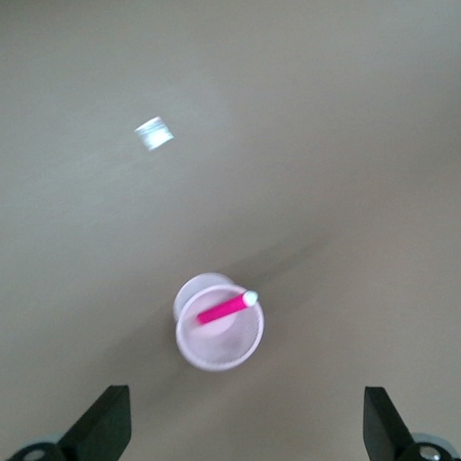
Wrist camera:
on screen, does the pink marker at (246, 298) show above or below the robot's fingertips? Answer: above
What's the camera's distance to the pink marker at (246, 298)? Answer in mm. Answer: 410
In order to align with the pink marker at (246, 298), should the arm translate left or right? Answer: left
